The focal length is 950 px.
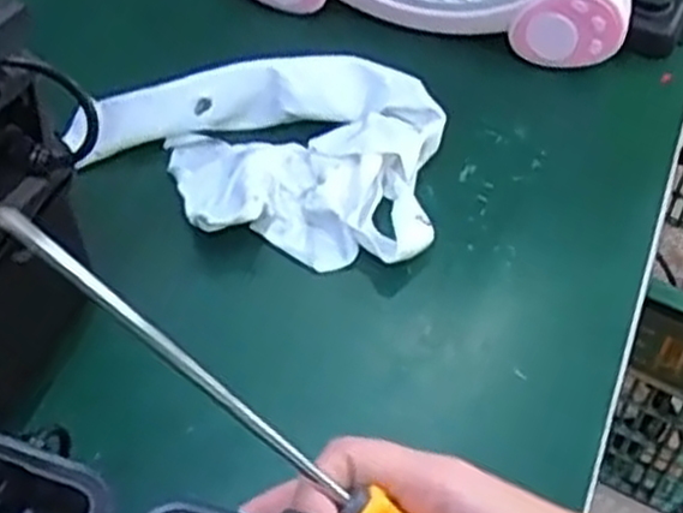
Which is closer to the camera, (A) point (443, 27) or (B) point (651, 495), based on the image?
(A) point (443, 27)

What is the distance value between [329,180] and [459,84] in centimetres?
11.2

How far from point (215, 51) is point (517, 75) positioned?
186 mm

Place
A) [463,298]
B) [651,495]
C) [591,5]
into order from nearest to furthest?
1. [463,298]
2. [591,5]
3. [651,495]

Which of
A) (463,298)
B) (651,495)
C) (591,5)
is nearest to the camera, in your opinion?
(463,298)

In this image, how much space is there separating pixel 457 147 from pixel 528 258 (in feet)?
0.248

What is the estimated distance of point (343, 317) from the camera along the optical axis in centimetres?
46.0

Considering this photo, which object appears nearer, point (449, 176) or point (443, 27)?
point (449, 176)

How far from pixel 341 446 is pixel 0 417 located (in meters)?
0.182

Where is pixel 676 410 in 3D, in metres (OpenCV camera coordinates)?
(0.357, 0.164, 0.984)

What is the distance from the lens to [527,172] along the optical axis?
504 mm

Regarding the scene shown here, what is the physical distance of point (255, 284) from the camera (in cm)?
47.1

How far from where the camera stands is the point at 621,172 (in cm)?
50.8

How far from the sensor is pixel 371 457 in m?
0.329

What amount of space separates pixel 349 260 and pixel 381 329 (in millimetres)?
38

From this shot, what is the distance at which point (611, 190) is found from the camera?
1.648 ft

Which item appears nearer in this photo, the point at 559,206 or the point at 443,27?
the point at 559,206

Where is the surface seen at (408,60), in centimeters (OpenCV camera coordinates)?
(3.8, -11.0, 54.1)

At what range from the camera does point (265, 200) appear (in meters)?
0.466

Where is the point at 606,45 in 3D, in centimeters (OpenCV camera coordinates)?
(14.7, -11.7, 52.2)

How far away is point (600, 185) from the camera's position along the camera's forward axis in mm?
504

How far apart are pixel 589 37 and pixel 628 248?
0.402 feet

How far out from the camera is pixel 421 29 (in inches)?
22.07
